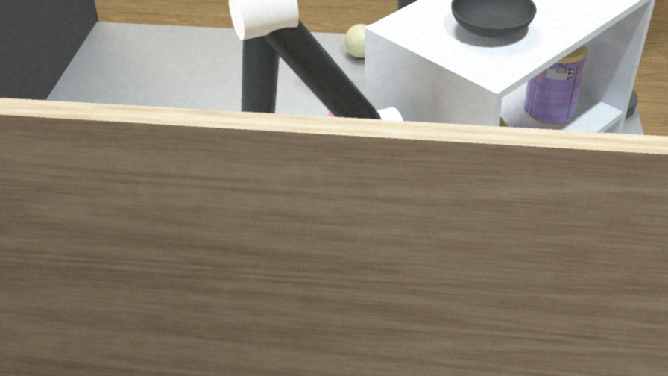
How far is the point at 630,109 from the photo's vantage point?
1552 millimetres

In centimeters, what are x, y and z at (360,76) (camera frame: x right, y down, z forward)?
(5.3, -22.2, 168.5)

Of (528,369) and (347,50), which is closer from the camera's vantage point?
(528,369)

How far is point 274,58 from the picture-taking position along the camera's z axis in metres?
0.957

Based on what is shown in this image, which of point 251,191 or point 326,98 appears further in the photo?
point 326,98

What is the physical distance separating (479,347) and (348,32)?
1.096 m

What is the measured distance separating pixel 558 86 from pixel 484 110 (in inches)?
9.88

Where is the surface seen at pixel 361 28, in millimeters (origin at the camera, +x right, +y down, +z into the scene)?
(56, -319, 1696)

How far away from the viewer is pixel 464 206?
0.610 meters

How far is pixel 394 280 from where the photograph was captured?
66.9 cm

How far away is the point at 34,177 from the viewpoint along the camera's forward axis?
2.109 ft

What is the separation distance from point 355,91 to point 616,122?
0.475m

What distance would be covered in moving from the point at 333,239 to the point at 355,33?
1.102 meters

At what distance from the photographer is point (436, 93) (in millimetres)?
1011

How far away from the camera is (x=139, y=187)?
0.636 metres

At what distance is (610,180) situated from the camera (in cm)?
57.9

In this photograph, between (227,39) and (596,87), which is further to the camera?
(227,39)
